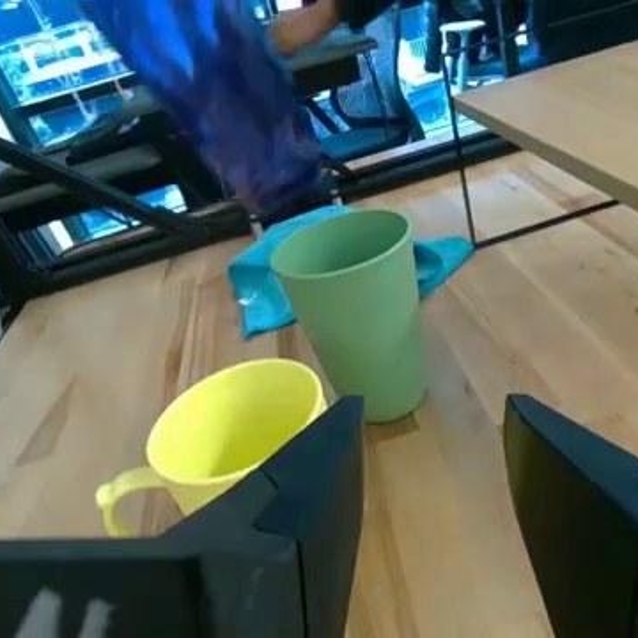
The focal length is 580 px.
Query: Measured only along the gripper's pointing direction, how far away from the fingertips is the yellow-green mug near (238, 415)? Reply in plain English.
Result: Looking down the gripper's axis, the fingertips are behind the yellow-green mug near (238, 415) by 182 millimetres.
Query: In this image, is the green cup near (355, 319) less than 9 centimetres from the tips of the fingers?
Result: no
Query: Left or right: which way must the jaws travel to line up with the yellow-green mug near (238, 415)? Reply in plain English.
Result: To grasp the yellow-green mug near (238, 415), the jaws have to slide left.
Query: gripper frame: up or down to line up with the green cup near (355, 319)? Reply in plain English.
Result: To aim directly at the green cup near (355, 319), the end effector must shift, in its own frame, down.
